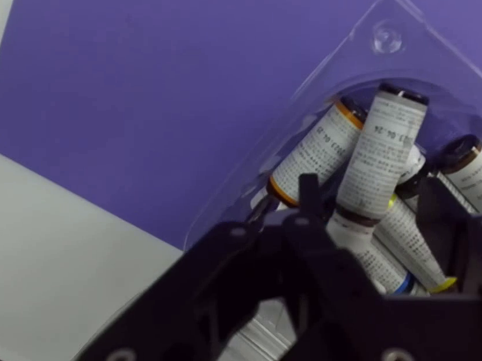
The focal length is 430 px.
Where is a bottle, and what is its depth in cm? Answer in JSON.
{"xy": [375, 168], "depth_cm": 19.1}
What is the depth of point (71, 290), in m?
0.282
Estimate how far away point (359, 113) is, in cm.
20.9
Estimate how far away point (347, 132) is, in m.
0.208
